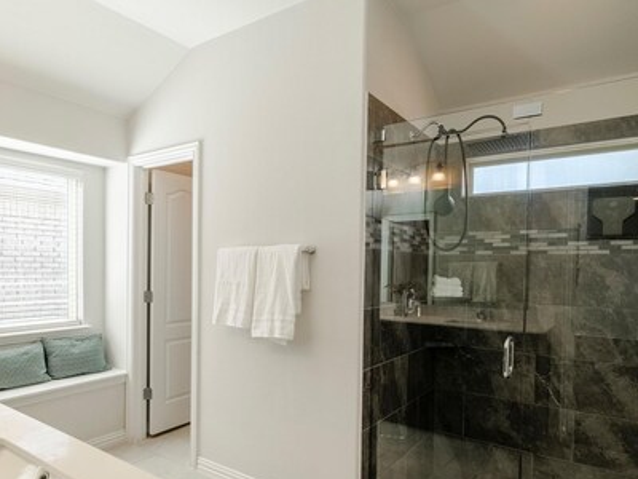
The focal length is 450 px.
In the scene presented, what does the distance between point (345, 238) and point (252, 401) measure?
1132 millimetres

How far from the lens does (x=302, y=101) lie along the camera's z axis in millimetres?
2506

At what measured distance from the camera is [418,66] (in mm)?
2964

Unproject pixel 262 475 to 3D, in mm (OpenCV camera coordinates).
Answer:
(-339, 1389, 2508)

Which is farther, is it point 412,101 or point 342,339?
point 412,101

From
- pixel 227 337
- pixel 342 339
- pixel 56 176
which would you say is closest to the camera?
pixel 342 339

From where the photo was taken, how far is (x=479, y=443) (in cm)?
295

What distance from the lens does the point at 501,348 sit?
3078mm

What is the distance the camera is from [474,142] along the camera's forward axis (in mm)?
2877

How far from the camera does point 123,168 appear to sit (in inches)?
134

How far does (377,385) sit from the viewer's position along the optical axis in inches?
93.3

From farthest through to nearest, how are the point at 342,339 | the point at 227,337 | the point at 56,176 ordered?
1. the point at 56,176
2. the point at 227,337
3. the point at 342,339

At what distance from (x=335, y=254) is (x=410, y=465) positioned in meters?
1.33

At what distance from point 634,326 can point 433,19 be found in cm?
211

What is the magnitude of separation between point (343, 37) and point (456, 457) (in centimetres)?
252

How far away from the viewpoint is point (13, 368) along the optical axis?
2.75 meters

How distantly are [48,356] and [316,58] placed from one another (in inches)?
107

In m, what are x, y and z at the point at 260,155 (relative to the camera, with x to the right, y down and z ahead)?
(-0.35, -0.48, 2.64)

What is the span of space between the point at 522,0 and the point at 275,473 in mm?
2885

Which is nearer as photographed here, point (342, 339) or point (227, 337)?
point (342, 339)

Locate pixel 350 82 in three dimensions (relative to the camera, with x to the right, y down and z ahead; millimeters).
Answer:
(139, -780, 2361)

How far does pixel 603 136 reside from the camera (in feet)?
9.43

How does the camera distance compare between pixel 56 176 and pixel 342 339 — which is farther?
pixel 56 176
